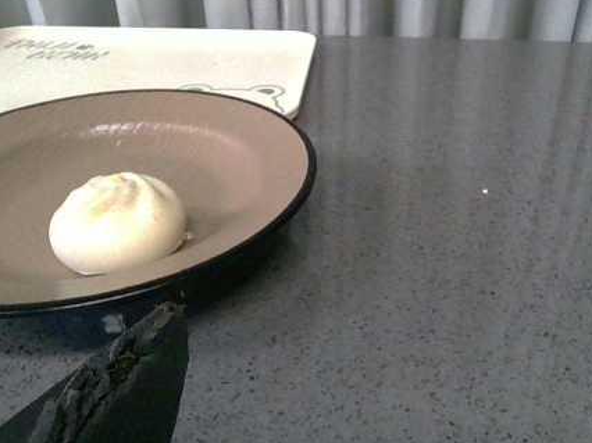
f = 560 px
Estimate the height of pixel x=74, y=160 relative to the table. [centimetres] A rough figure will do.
Approximately 3 cm.
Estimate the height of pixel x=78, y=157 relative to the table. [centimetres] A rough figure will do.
Approximately 3 cm.
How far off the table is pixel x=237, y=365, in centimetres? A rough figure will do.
Approximately 0 cm.
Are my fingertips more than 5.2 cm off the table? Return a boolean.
True.
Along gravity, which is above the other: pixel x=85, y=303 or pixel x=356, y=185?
Pixel x=85, y=303.
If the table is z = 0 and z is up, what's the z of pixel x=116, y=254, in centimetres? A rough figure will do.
Approximately 4 cm.
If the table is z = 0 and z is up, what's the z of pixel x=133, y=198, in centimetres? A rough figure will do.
Approximately 6 cm.
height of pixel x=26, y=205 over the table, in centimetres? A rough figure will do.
Approximately 2 cm.
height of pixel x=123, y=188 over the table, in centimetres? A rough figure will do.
Approximately 6 cm.
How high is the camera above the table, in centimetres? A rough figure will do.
Approximately 18 cm.
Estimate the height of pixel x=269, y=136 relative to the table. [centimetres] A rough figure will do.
Approximately 4 cm.
